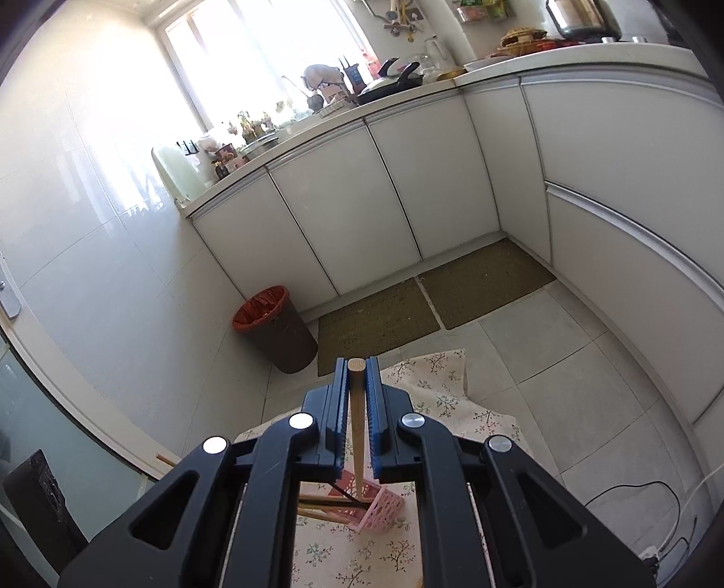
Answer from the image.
Relative to the camera, the pale pink lattice basket at (383, 509) sits at a depth of 30.8 centimetres.
Relative to the camera, the spot at (509, 305) sits at a depth of 90.0 centimetres.
Relative to the camera, the spot at (440, 196) sits at a depth of 104.5 centimetres.
